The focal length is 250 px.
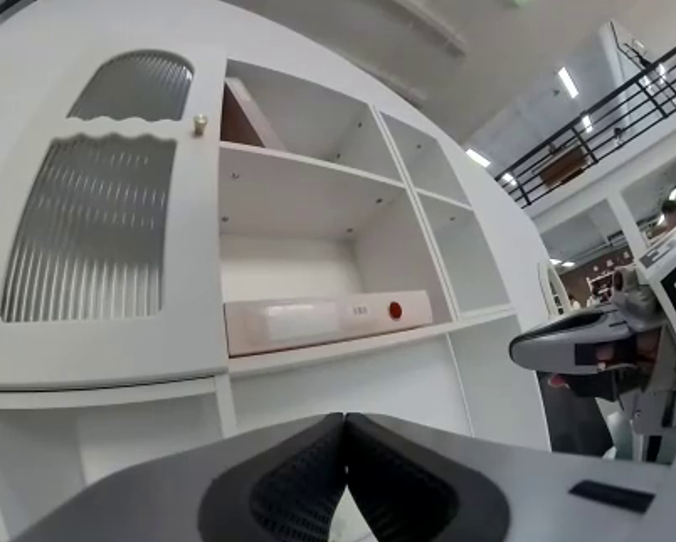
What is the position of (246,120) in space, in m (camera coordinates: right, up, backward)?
(-0.169, 0.279, -0.424)

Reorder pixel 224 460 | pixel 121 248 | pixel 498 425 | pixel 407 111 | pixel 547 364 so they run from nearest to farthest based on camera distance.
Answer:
pixel 224 460 → pixel 547 364 → pixel 121 248 → pixel 498 425 → pixel 407 111

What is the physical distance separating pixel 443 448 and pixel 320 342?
9.09 inches

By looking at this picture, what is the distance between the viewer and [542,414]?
1.566ft

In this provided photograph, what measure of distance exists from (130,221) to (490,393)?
0.861 m

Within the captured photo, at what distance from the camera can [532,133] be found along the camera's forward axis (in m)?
4.141

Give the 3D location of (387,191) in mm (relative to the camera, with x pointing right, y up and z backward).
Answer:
(104, 171, -525)

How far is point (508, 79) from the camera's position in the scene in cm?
330.2

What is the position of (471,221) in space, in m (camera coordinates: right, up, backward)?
(0.384, 0.148, -0.677)

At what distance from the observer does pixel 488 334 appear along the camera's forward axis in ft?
2.074

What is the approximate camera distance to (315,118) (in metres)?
0.637

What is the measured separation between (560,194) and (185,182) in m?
4.414

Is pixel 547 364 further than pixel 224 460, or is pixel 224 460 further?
pixel 547 364

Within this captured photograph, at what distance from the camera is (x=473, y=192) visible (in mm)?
1384

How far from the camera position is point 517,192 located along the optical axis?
3869 millimetres

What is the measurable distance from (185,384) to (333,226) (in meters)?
0.475

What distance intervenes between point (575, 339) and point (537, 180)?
5.084 m

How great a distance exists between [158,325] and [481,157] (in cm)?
635.7

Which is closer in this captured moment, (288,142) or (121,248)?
(121,248)

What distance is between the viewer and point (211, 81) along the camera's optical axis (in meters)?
0.371

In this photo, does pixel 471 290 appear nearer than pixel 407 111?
Yes

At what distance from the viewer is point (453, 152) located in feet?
4.994

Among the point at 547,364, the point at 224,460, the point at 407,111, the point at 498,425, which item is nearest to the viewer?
the point at 224,460
